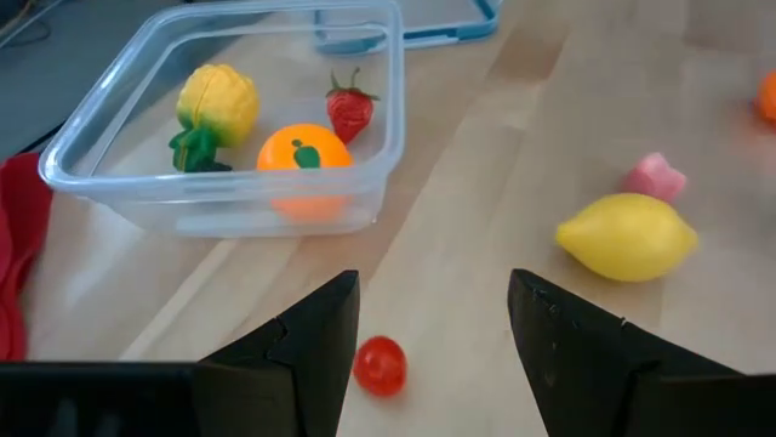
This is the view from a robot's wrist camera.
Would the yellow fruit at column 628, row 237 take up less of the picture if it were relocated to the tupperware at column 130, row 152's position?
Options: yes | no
yes
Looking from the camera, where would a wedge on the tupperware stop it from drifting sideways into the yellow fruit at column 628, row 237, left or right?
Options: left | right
right
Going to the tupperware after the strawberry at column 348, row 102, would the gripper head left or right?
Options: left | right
left
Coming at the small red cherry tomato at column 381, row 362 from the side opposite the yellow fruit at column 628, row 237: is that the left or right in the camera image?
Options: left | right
left
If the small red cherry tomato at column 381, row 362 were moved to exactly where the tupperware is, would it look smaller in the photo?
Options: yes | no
yes
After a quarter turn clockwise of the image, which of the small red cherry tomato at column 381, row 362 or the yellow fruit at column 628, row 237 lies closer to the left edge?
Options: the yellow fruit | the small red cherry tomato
the small red cherry tomato
